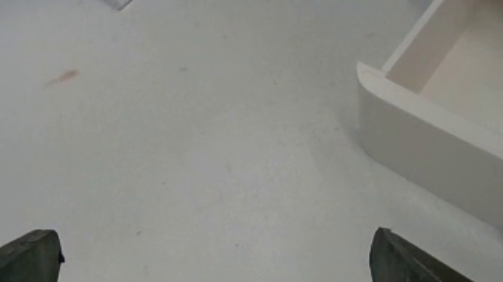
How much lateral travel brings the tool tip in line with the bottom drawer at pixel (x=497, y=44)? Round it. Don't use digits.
Nineteen centimetres right
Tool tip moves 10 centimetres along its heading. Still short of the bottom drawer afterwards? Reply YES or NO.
YES
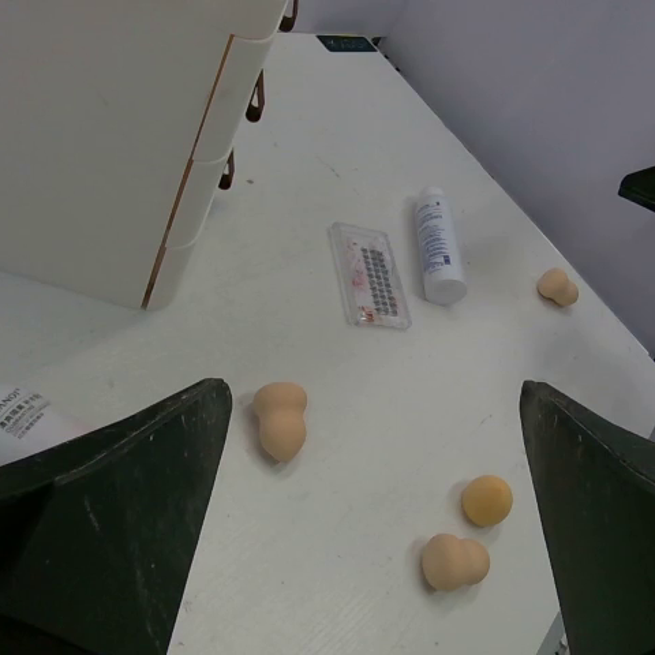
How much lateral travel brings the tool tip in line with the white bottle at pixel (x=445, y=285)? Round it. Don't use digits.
Six centimetres right
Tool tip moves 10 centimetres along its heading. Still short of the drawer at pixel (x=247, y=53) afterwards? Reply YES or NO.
YES
